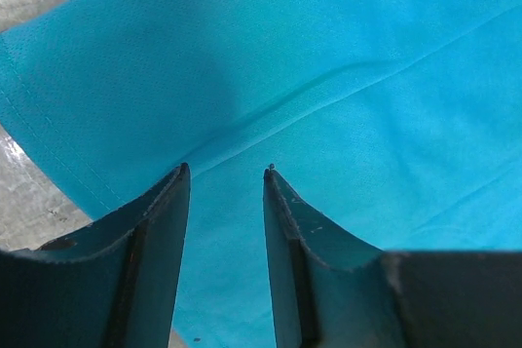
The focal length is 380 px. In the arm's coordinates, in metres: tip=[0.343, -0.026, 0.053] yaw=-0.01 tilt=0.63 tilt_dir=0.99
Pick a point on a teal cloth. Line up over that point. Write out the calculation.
Teal cloth: pixel (357, 43)
Where the gripper would land: (199, 140)
Gap right in the picture ≈ 0.087 m
Gap up in the picture ≈ 0.042 m
Picture right, in the arm's axes = (cos(yaw), sin(yaw)) = (cos(-0.01), sin(-0.01)) = (1.000, -0.010)
Picture up, in the arm's axes = (-sin(yaw), cos(yaw)) = (0.010, 1.000)
Move = gap right × picture right + gap up × picture up = 0.087 × (1.000, -0.010) + 0.042 × (0.010, 1.000) = (0.087, 0.041) m
Goal = tip + move = (0.343, -0.026) + (0.087, 0.041) = (0.430, 0.015) m
Length of the move = √(0.087² + 0.041²) = 0.096 m
Lined up to begin with (within 0.02 m)? 0.096 ≥ 0.02, so no
